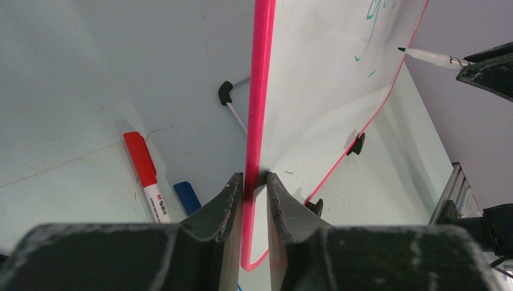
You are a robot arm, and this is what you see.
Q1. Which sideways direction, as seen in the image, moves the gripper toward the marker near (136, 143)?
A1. Left.

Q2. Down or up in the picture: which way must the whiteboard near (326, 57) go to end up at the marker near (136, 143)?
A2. Down.

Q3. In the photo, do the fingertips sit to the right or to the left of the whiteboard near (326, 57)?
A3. Left.

